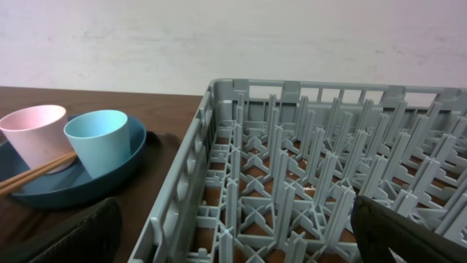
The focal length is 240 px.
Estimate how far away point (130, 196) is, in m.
0.320
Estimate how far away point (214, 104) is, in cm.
42.2
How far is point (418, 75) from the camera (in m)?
0.535
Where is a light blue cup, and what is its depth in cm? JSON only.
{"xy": [96, 146], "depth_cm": 28.6}
